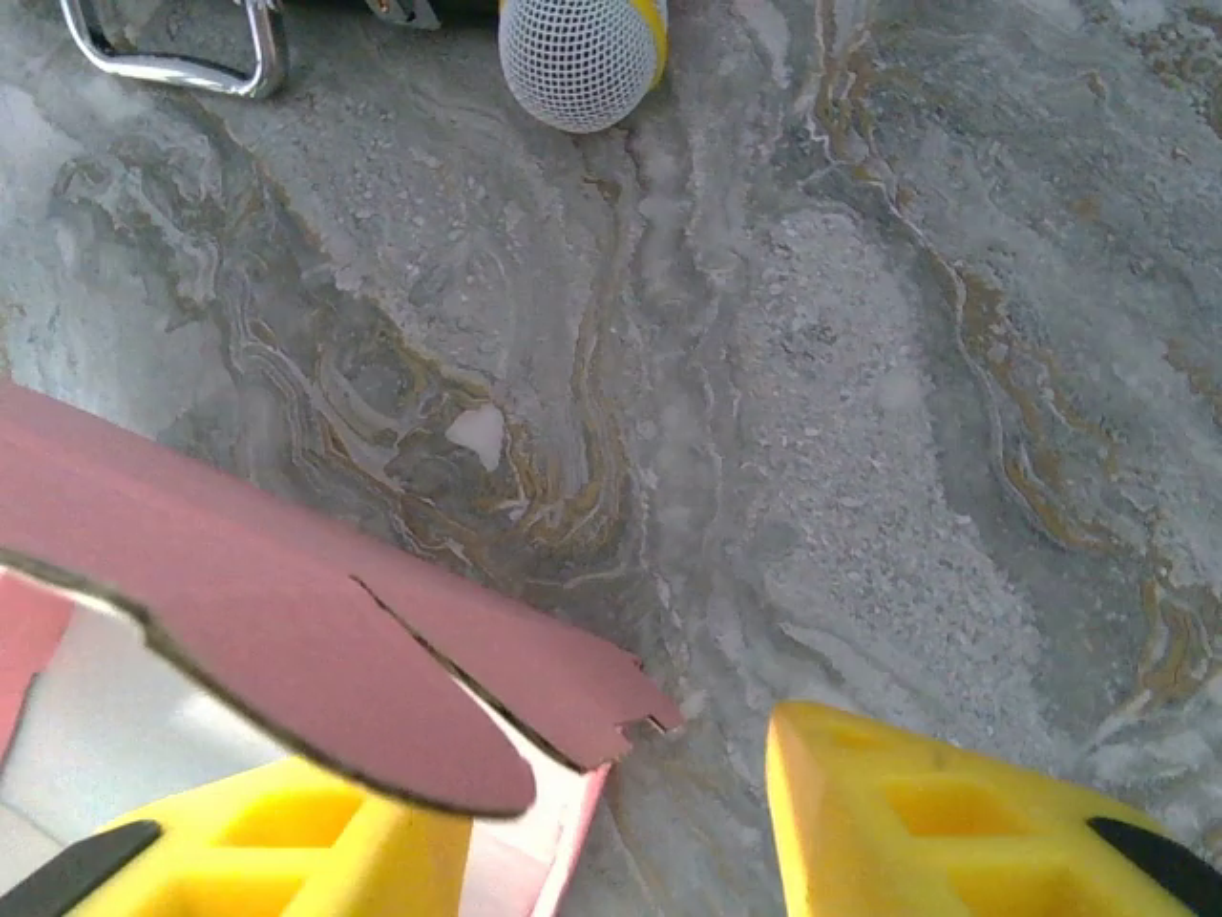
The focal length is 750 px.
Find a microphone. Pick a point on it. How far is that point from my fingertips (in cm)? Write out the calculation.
Where the fingertips would meet: pixel (622, 741), depth ≈ 9.3 cm
Microphone: pixel (583, 62), depth ≈ 21.2 cm
Forward = object depth − fingertip depth = 21.2 − 9.3 = 11.9 cm
Right of the fingertips ≈ -1.0 cm
Down from the fingertips ≈ -14.9 cm
Straight-line distance = √(forward² + right² + down²) = √(11.9² + (-1.0)² + (-14.9)²) = 19.1 cm
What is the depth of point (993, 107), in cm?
22.3
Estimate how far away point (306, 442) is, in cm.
25.3
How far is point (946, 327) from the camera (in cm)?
21.3
